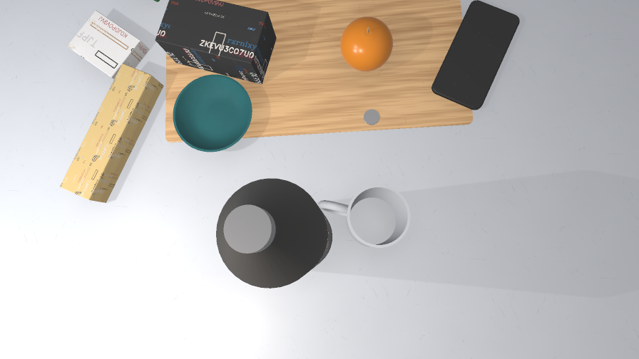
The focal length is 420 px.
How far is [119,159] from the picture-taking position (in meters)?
0.575

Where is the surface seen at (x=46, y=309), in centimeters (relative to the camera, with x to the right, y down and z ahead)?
(-37.3, 17.8, 56.8)

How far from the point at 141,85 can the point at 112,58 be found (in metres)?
0.070

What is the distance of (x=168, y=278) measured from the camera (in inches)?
22.24

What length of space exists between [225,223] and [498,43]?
0.496 metres

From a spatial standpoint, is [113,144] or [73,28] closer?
[113,144]

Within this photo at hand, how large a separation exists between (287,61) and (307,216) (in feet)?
1.154

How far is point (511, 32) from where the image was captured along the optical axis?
0.581m

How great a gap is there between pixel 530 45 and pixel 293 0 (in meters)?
0.346

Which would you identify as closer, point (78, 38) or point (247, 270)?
point (247, 270)

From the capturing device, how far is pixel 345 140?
58.0 cm

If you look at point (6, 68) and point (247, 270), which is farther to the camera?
point (6, 68)

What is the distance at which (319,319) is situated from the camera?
1.789ft

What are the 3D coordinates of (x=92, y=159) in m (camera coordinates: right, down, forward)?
(-0.303, -0.027, 0.554)

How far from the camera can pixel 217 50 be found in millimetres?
534

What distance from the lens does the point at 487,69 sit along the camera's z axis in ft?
1.885

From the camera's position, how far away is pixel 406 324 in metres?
0.538
